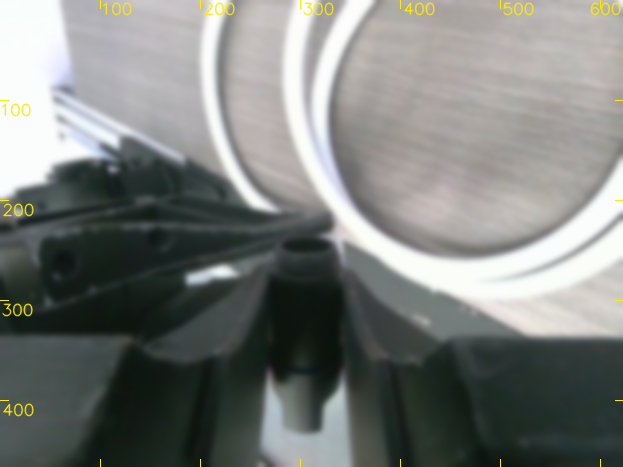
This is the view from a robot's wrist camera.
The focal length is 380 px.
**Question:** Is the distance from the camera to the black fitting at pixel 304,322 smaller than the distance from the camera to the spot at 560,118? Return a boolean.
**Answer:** True

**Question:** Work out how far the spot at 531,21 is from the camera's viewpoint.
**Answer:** Around 193 millimeters.

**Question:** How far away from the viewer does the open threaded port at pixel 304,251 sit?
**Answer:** Around 131 millimeters.

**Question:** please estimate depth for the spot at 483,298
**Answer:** Around 246 millimeters.

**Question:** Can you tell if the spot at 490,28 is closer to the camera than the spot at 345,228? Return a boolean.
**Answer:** True

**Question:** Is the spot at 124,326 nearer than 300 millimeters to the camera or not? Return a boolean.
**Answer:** True

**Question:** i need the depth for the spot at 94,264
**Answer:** Around 113 millimeters.

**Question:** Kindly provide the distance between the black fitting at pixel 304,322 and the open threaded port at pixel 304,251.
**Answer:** Around 24 millimeters.

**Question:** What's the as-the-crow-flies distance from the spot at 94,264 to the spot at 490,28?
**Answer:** Around 221 millimeters.

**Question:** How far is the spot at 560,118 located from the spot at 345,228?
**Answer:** Around 163 millimeters.

